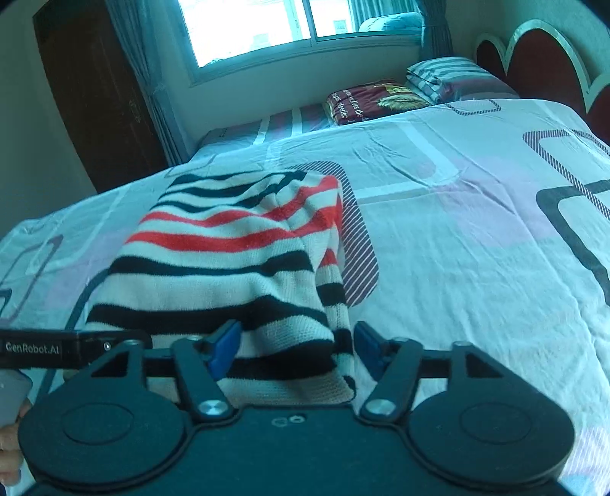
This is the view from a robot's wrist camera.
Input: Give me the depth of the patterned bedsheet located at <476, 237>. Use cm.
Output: 22.0
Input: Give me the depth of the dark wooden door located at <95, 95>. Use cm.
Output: 145.5
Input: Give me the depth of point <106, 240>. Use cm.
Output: 38.1
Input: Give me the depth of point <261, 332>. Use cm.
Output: 15.8
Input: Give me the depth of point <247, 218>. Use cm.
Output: 23.1
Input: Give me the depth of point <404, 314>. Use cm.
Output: 18.7
